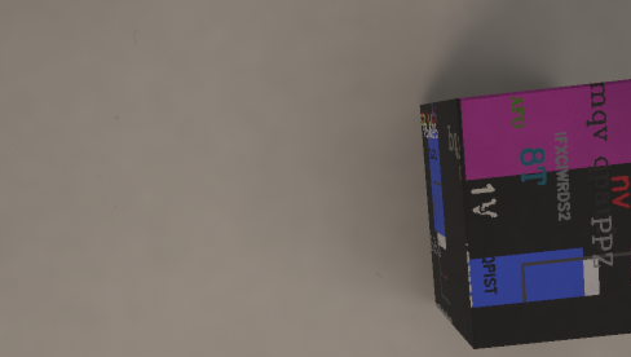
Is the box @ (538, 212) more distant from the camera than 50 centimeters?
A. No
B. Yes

A

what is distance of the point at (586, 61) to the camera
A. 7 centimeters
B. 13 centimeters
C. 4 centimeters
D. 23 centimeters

D

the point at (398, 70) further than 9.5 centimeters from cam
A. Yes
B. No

A

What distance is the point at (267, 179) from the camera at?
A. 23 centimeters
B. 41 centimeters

A

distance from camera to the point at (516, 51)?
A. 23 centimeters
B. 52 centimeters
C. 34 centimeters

A

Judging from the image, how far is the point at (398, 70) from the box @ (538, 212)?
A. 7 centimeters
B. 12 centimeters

A

